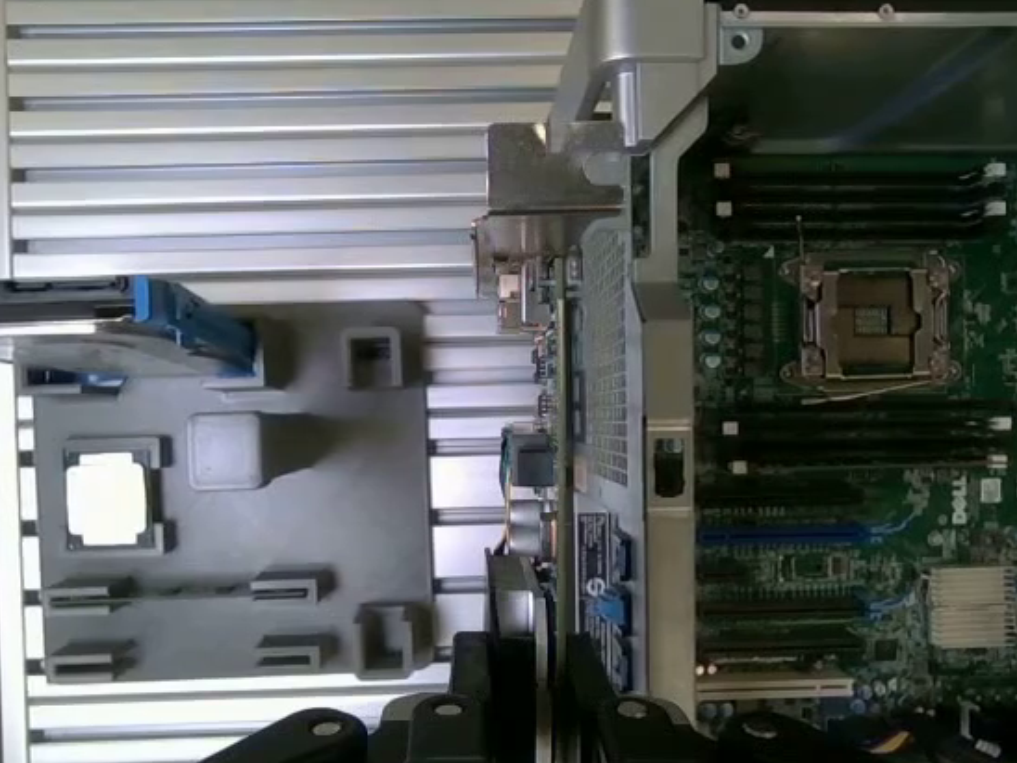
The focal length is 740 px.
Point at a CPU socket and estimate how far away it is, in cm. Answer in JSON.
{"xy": [873, 312], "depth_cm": 39.5}
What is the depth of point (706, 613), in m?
0.40
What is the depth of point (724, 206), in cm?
37.5
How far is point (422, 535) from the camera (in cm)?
41.2
